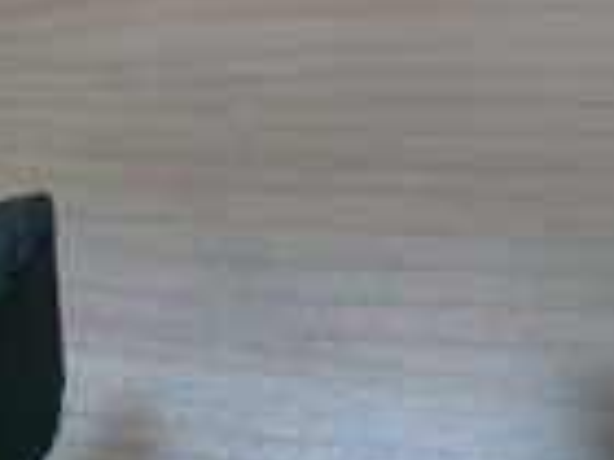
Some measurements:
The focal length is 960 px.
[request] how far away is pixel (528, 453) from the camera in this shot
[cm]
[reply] 11.1 centimeters
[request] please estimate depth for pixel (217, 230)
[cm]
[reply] 12.9 centimeters
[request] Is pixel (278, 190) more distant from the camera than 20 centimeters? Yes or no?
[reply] No
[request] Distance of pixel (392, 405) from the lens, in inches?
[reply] 4.5 inches
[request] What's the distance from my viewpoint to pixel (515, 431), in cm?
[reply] 11.2 centimeters
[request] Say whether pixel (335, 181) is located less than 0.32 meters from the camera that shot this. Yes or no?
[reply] Yes
